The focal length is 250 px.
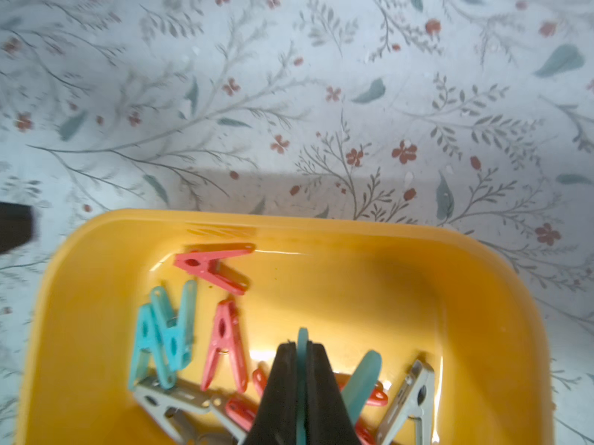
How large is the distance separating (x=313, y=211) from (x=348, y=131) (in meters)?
0.063

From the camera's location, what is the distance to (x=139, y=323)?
7.16 inches

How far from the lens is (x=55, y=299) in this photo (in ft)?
0.456

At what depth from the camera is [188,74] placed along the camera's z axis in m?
0.212

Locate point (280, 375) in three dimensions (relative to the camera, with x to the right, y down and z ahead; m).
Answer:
(-0.005, 0.044, 0.077)

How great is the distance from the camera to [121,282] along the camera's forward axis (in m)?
0.176

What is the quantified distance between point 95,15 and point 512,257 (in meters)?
0.397

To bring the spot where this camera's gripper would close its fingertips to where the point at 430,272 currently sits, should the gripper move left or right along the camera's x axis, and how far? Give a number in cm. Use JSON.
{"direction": "right", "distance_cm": 8.7}

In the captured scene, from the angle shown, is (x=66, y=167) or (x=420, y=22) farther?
(x=66, y=167)

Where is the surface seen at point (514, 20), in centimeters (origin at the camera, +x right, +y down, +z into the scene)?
(16.1, -13.9, 17.8)

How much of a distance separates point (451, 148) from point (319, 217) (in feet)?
0.347

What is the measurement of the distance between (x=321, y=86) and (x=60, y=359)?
23.6 centimetres

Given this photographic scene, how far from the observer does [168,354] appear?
0.579 ft

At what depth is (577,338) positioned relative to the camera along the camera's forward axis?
0.157 metres

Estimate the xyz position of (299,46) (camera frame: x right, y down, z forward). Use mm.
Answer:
(2, -133, 200)

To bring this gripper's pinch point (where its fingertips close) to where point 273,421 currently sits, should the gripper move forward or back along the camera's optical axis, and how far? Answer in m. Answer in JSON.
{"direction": "back", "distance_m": 0.034}

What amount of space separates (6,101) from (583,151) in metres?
0.477

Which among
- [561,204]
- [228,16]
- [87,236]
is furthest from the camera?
[228,16]

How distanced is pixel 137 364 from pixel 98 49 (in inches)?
10.13

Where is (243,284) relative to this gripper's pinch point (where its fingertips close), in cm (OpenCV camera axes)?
(-4.2, -0.7, 8.9)

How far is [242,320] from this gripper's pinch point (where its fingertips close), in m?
0.099

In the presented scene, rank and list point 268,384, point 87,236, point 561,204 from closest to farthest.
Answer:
point 268,384 < point 87,236 < point 561,204

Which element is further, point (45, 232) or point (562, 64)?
point (45, 232)

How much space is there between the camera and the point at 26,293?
0.213 metres

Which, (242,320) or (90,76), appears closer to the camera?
(242,320)

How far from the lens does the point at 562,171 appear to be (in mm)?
166

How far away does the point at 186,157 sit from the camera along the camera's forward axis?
20.5cm
